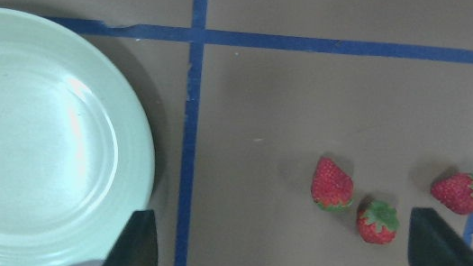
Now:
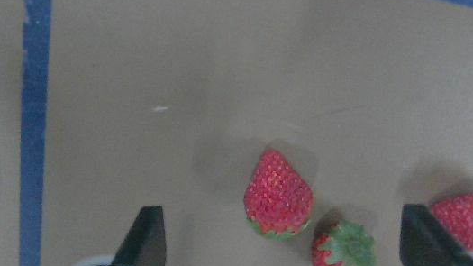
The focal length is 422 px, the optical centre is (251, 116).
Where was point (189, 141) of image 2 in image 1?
[276, 157]
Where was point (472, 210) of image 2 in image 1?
[456, 183]
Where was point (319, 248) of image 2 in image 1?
[360, 217]
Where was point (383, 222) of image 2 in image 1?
[402, 200]
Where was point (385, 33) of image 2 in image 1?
[382, 82]
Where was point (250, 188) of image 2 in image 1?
[314, 181]
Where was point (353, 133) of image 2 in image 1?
[373, 143]
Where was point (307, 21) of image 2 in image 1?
[337, 80]
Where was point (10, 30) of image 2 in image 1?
[178, 104]
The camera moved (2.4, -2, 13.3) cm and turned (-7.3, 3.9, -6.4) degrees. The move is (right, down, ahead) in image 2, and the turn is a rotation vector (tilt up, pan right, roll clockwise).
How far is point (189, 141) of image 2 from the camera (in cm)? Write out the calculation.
In image 1: (276, 157)
Lens distortion: small
Corrected for the turn = (276, 157) rotated by (7.3, -3.9, 6.4) degrees = (246, 104)
Shift in x = 246 - 189 = 57 px
Pixels from centre = 246 - 251 = -5 px
Depth = (focal length * move right - pixels from centre * move ahead) / shift = (422 * 2.4 - (-5) * 13.3) / 57 = (1012.8 - (-66.5)) / 57 = 1079.3 / 57 = 18.9 cm
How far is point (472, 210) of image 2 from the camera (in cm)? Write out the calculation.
In image 1: (456, 183)
Lens distortion: small
Corrected for the turn = (456, 183) rotated by (7.3, -3.9, 6.4) degrees = (414, 147)
Shift in y = 147 - 210 = -63 px
Pixels from centre = 147 - 116 = 31 px
Depth = (focal length * move down - pixels from centre * move ahead) / shift = (422 * (-2) - 31 * 13.3) / (-63) = (-844 - 412.3) / (-63) = -1256.3 / (-63) = 19.9 cm
